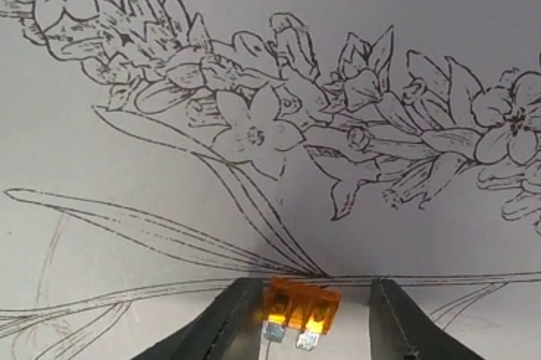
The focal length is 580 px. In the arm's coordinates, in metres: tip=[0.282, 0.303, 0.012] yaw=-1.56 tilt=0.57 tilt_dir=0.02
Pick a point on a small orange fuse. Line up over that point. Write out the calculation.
Small orange fuse: pixel (303, 309)
Where the gripper would land: (300, 293)
Error right in the image ≈ 0.000 m
Error up in the image ≈ -0.004 m
Image right, in the arm's axes = (cos(yaw), sin(yaw)) = (cos(-1.56), sin(-1.56)) = (0.011, -1.000)
Image up, in the arm's axes = (-sin(yaw), cos(yaw)) = (1.000, 0.011)
Move = error right × image right + error up × image up = 0.000 × (0.011, -1.000) + (-0.004) × (1.000, 0.011) = (-0.004, 0.000) m
Goal = tip + move = (0.282, 0.303) + (-0.004, 0.000) = (0.278, 0.303) m
Distance to move = √((-0.004)² + 0.000²) = 0.004 m
Lined up to begin with (within 0.02 m)? 0.004 < 0.02, so yes
